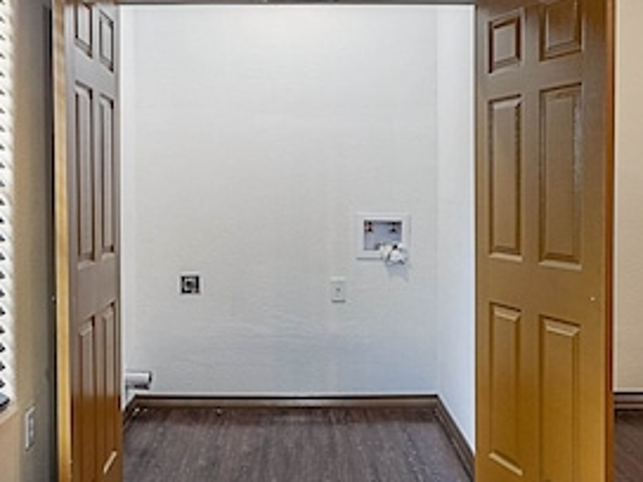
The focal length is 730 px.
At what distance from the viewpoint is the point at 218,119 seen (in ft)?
13.0

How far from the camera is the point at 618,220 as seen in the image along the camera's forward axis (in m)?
3.84

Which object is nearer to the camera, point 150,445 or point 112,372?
point 112,372

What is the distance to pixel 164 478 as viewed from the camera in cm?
312

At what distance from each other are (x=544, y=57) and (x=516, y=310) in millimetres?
901

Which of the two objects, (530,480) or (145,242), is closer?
(530,480)

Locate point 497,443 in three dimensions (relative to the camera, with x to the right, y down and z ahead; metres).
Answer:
(0.66, 0.75, 2.82)

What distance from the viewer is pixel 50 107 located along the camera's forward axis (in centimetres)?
237

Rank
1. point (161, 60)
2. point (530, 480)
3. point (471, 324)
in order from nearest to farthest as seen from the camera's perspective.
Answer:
point (530, 480)
point (471, 324)
point (161, 60)

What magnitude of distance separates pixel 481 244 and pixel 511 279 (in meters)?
0.23

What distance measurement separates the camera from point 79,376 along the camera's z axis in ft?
7.31

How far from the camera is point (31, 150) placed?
2.20m

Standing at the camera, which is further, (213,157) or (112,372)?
(213,157)

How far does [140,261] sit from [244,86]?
113 cm

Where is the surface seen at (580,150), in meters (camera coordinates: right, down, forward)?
(0.82, -0.29, 2.32)

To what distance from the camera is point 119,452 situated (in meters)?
2.81

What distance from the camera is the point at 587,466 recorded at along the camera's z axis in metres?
2.37

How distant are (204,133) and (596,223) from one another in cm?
233

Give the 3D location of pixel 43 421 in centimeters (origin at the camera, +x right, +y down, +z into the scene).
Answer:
(-90, 58, 238)

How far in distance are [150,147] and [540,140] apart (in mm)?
2255

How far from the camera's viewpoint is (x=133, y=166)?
13.1ft

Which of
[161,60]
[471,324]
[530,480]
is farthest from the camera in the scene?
[161,60]

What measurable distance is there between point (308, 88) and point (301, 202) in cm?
63
